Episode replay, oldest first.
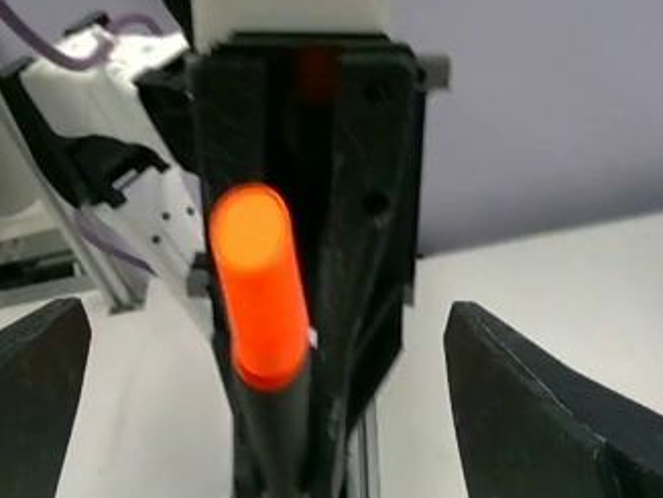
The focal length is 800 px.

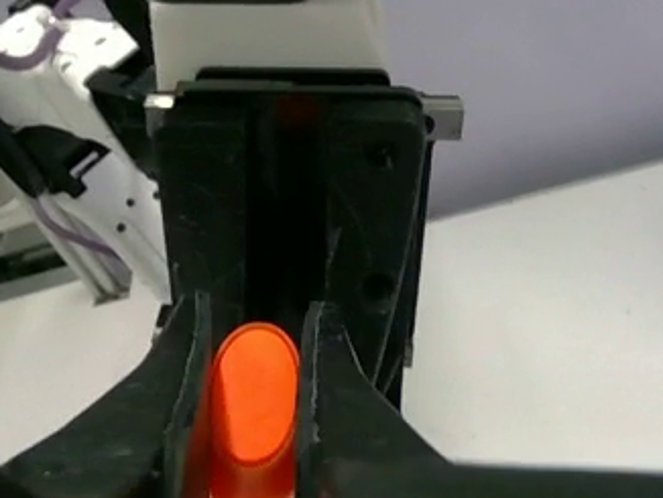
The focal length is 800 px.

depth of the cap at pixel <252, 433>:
11.1 cm
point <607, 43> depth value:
79.6 cm
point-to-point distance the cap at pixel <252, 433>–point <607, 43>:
77.7 cm
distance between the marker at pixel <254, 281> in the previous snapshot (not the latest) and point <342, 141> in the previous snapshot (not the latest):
8.0 cm
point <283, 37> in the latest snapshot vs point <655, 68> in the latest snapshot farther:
point <655, 68> in the latest snapshot
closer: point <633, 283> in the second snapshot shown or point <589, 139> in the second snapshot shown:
point <633, 283> in the second snapshot shown
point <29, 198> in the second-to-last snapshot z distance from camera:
119.2 cm
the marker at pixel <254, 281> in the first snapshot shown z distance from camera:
15.4 cm
